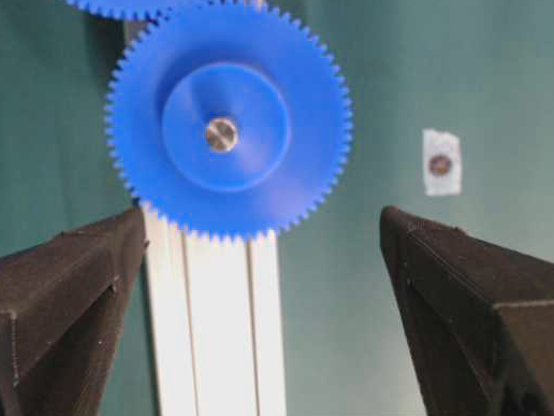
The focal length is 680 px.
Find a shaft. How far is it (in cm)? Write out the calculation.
Location: (221, 133)
Endpoints: (205, 138), (237, 131)
Size in pixels = √((237 - 205)² + (138 - 131)²) = 33 px
True size ≈ 1.2 cm
Depth = focal length × true size / size in pixels = 680 × 1.2 / 33 = 24.7 cm
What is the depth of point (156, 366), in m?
0.338
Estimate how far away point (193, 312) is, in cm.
33.2
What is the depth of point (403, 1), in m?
0.319
